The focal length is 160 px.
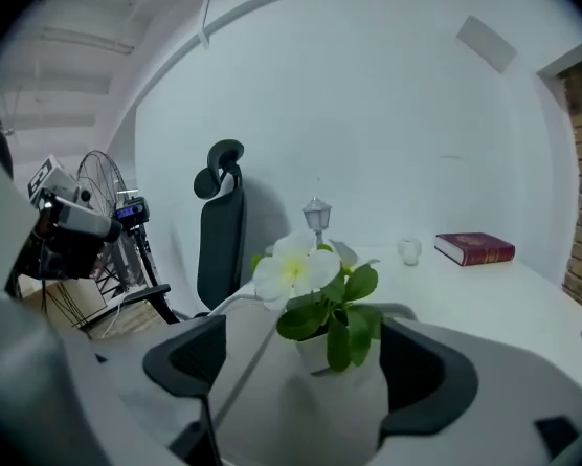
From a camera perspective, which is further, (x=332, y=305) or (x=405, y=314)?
(x=405, y=314)

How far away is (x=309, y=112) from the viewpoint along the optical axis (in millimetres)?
497

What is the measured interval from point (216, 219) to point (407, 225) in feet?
2.146

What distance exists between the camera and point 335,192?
0.532 metres

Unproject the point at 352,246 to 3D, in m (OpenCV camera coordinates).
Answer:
(0.221, 0.049, 0.545)

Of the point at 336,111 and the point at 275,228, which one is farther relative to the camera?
the point at 275,228

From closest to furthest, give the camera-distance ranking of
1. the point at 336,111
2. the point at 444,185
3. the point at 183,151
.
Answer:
the point at 444,185, the point at 336,111, the point at 183,151

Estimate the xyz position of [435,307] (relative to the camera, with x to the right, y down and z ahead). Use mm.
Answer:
(251, 130, 196)

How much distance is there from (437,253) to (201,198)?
874 mm

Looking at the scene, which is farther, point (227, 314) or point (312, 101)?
point (312, 101)

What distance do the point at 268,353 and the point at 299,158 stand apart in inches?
22.74

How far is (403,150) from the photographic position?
40.8 cm

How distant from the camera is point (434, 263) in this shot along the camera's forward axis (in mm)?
322

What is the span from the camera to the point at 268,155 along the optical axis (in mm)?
596

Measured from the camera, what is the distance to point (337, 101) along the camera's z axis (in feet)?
1.475

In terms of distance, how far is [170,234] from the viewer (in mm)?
1007

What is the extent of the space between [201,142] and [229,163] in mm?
386

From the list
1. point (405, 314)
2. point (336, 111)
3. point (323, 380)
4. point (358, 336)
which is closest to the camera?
point (358, 336)

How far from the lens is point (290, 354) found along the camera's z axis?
0.165m

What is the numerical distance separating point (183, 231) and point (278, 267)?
1.056 metres

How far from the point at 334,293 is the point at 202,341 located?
87mm

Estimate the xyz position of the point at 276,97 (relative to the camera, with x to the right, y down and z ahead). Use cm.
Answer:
(-6.3, -53.8, 52.1)

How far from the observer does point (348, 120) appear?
0.456m
